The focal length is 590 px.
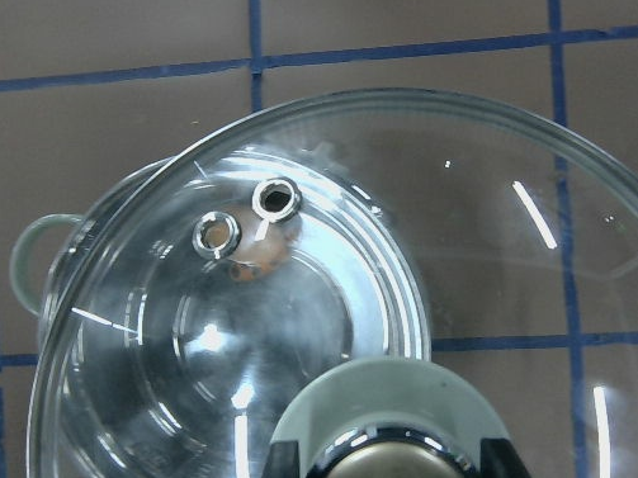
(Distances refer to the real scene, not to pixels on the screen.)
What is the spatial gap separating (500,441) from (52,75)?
0.506 m

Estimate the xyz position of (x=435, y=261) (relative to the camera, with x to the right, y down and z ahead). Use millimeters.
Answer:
(92, 18, 458)

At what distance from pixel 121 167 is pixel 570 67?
376 millimetres

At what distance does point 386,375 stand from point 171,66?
41.3 cm

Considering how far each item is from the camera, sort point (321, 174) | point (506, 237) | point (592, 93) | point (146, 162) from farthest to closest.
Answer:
point (146, 162), point (592, 93), point (506, 237), point (321, 174)

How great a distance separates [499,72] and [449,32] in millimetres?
52

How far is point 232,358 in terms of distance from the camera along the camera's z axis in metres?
0.271

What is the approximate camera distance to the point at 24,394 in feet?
1.682

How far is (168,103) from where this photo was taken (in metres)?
0.504

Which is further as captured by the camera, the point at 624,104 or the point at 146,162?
the point at 146,162

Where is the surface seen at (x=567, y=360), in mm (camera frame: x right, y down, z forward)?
(193, 95, 445)

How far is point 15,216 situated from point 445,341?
15.00 inches

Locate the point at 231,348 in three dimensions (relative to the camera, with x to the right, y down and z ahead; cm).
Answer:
(-4.0, 5.0, 27.2)

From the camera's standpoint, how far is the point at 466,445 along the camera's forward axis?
14.9cm

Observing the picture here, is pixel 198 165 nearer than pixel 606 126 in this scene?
Yes

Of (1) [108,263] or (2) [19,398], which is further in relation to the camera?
(2) [19,398]

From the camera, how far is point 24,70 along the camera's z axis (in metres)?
0.526

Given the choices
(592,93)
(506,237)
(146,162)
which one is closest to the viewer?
(506,237)

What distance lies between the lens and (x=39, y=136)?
521 mm

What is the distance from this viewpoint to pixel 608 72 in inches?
17.71

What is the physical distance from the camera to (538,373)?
448 millimetres

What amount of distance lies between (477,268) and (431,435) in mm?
332

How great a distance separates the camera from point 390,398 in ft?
0.521
